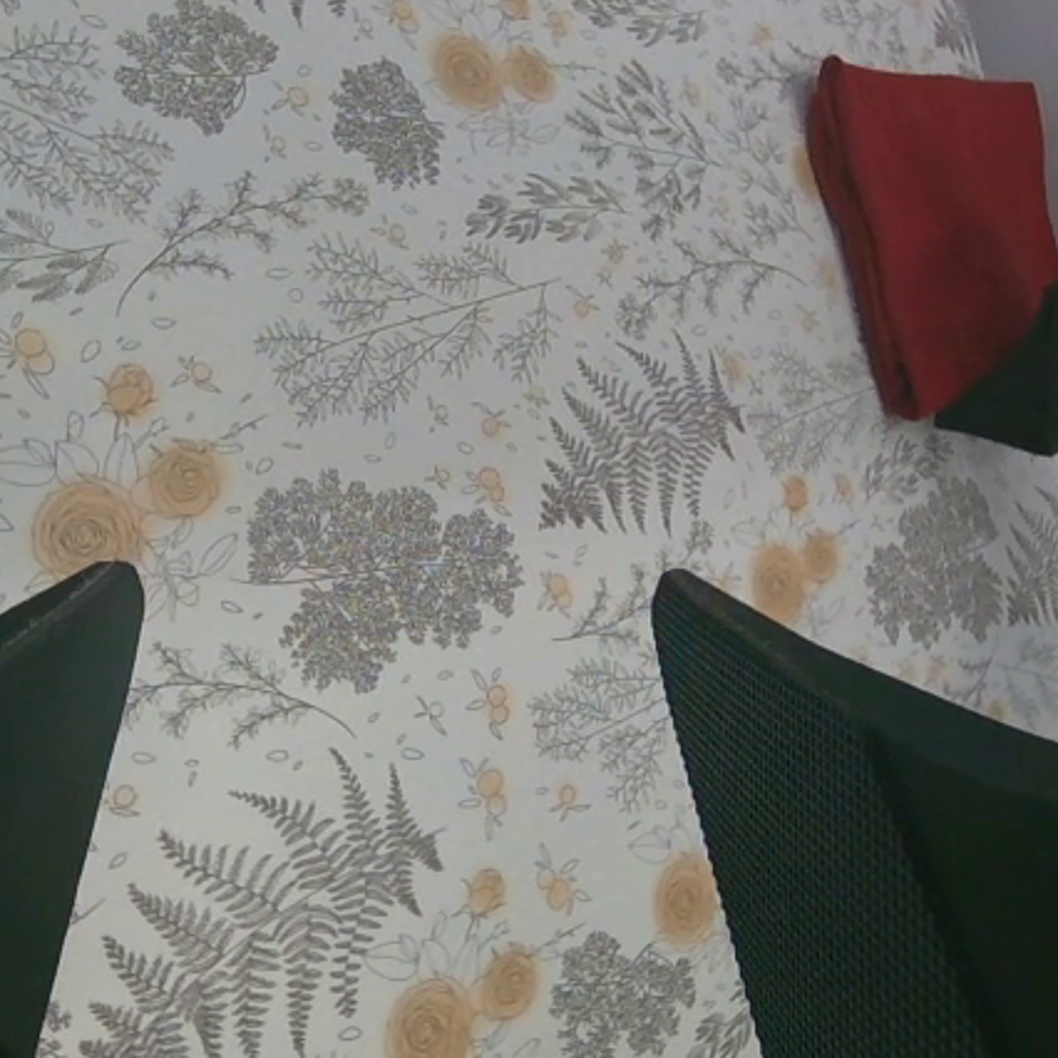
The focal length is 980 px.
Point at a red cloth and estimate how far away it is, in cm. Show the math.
Location: (927, 162)
Edge pixels: (917, 76), (959, 394)
Span in pixels = √((959 − 917)² + (394 − 76)²) = 321 px
Actual span ≈ 21.5 cm
Depth = focal length × actual span ÷ span in pixels = 980 × 21.5 ÷ 321 = 65.6 cm
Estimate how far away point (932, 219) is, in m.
0.625
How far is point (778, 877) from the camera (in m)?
0.100
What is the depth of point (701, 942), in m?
0.461
